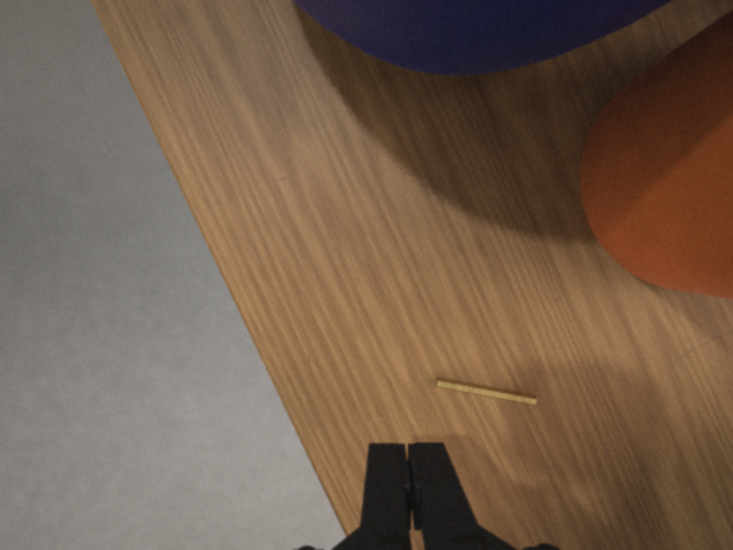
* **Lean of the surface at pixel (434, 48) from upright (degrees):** 9
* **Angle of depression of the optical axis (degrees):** 84
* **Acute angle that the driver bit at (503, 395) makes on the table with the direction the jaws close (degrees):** 10
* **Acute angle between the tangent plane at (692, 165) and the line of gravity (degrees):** 0
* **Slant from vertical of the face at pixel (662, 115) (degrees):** 0
